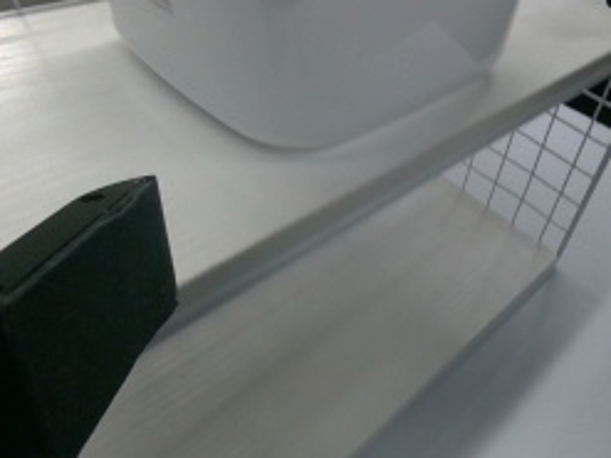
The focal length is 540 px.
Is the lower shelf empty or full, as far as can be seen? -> It looks empty
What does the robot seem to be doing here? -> Reaching toward a shelf
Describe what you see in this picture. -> A dark gripper finger is in front of a pale two-level shelf with a wire grid side, and a white plastic container sits on the upper level.
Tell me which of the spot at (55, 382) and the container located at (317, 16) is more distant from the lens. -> the container located at (317, 16)
